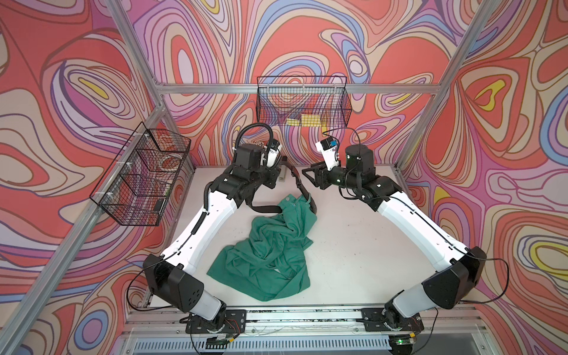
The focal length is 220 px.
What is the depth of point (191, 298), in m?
0.444
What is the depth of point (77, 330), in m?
0.574
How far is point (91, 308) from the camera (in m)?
0.617
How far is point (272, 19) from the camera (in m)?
0.760
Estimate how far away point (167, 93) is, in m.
0.938
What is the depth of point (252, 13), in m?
0.748
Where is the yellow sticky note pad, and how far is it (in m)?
(309, 122), 0.853 m
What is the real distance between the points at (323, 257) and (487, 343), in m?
0.593
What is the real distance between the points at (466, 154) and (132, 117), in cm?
123.5
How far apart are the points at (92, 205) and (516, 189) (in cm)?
121.0
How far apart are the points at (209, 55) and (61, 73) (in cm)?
45.9
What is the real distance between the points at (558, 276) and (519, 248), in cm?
10.3
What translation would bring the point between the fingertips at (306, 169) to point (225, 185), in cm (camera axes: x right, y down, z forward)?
-21.5, 5.5, -21.1
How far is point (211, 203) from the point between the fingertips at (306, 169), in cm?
35.2
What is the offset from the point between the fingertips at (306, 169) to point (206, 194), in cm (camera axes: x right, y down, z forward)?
-25.3, 7.6, -23.5
